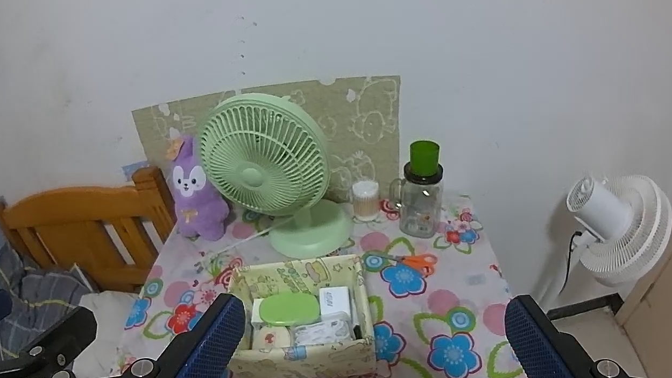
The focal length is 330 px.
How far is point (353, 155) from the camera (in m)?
0.70
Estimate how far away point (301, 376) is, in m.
0.40
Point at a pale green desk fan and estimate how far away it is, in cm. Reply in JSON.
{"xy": [261, 151], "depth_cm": 43.0}
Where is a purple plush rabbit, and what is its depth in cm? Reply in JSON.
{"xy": [202, 209], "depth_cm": 62.6}
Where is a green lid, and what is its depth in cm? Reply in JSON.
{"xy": [423, 151], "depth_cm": 55.5}
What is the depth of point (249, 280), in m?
0.48
